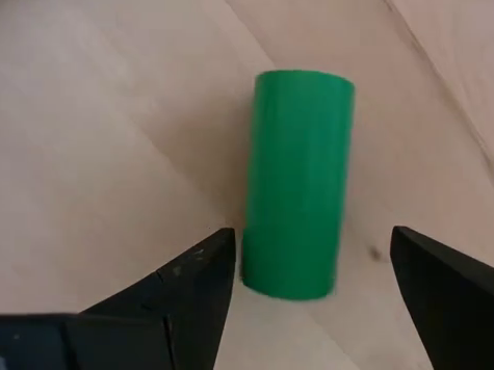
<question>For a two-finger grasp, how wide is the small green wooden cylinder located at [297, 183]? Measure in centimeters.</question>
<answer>2.8 cm</answer>
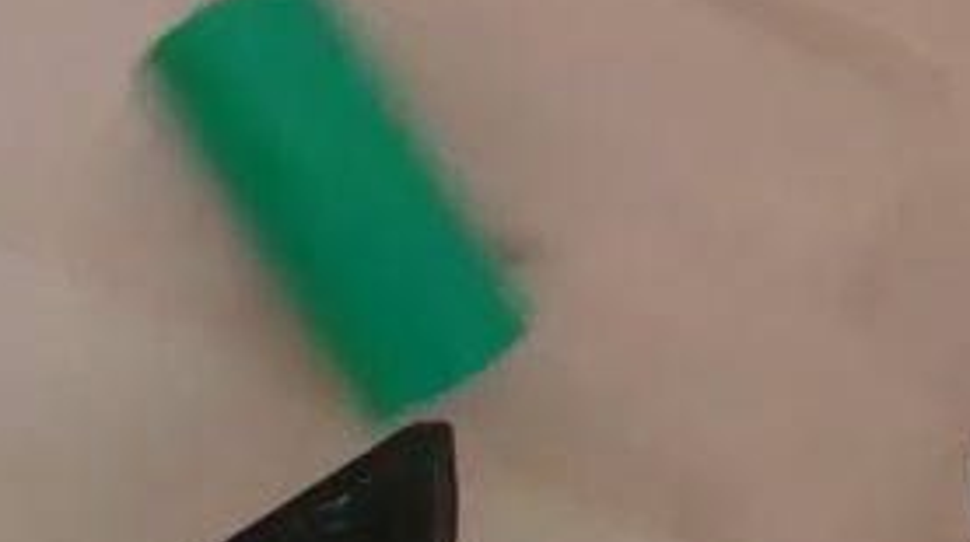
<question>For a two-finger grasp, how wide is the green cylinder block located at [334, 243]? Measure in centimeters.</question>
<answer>2.6 cm</answer>
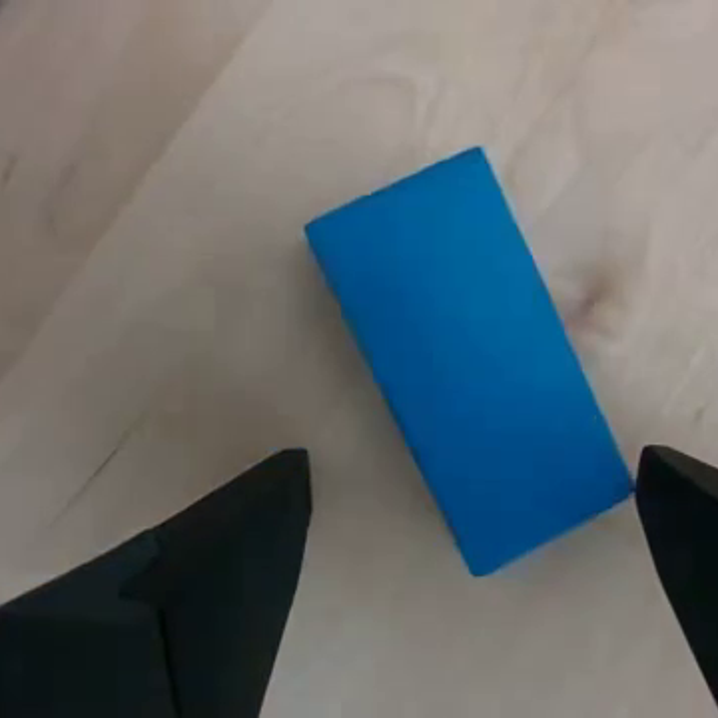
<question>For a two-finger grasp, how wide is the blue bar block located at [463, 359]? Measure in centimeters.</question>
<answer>2.9 cm</answer>
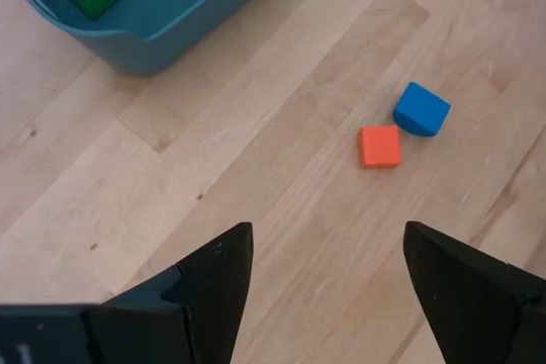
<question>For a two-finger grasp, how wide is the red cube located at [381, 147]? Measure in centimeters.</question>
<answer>3.1 cm</answer>
